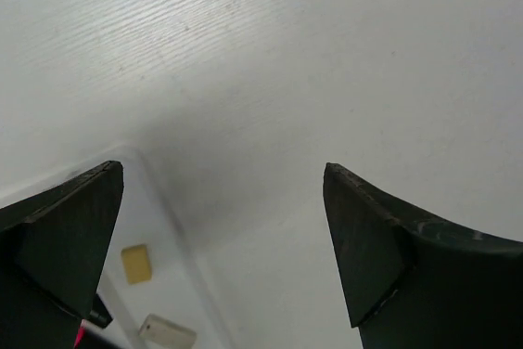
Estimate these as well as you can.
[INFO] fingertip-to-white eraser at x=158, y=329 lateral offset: 7 cm left
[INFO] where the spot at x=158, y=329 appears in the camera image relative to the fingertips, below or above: below
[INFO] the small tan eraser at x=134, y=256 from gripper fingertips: 24 cm
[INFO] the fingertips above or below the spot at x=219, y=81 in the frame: below
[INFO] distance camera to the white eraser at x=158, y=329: 37 cm
